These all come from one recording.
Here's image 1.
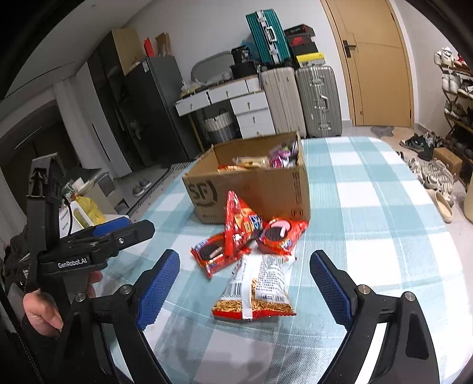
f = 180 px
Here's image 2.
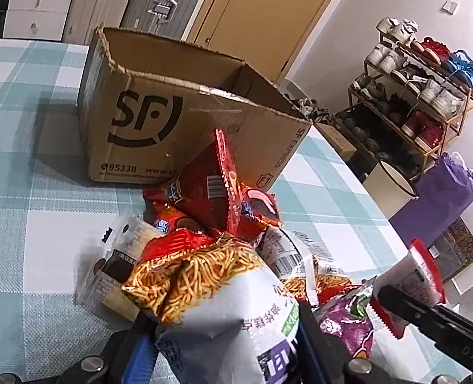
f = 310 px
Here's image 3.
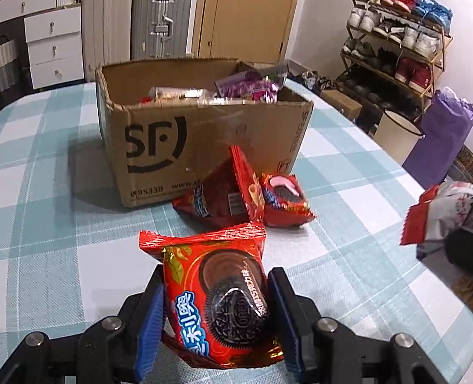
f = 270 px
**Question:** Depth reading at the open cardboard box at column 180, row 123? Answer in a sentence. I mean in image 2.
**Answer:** Seen from the camera, the open cardboard box at column 180, row 123 lies at a depth of 249 mm.

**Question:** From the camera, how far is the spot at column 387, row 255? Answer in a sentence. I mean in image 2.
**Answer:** The spot at column 387, row 255 sits 412 mm from the camera.

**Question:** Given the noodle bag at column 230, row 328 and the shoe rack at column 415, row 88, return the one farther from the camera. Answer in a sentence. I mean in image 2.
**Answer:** From the camera's viewpoint, the farther of the noodle bag at column 230, row 328 and the shoe rack at column 415, row 88 is the shoe rack.

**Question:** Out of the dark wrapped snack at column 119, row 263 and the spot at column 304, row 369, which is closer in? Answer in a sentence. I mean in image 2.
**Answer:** Of the dark wrapped snack at column 119, row 263 and the spot at column 304, row 369, the lower depth value goes to the spot at column 304, row 369.

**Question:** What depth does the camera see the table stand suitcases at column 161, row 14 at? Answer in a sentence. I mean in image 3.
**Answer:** The camera is separated from the table stand suitcases at column 161, row 14 by 1291 mm.

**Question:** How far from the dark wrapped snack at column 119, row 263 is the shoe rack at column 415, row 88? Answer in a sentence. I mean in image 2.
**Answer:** The real-world distance between the shoe rack at column 415, row 88 and the dark wrapped snack at column 119, row 263 is approximately 1701 mm.

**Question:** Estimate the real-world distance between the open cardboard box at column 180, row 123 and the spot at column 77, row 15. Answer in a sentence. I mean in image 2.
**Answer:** The 3D distance between the open cardboard box at column 180, row 123 and the spot at column 77, row 15 comes to 1544 mm.

